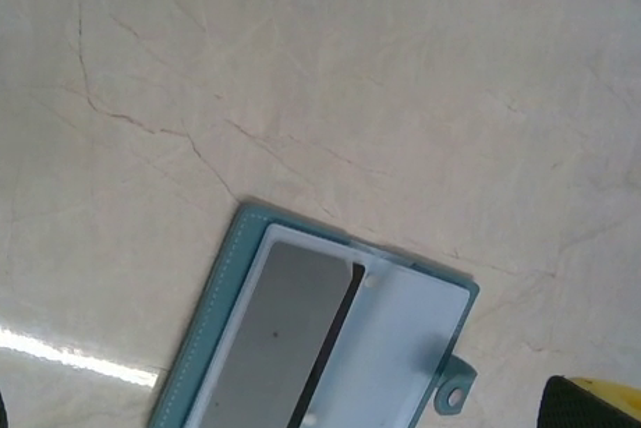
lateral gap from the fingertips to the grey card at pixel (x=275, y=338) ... 0.003 metres right
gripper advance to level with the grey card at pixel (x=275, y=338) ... 0.112 metres
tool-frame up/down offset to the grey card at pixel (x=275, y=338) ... 0.080 metres down
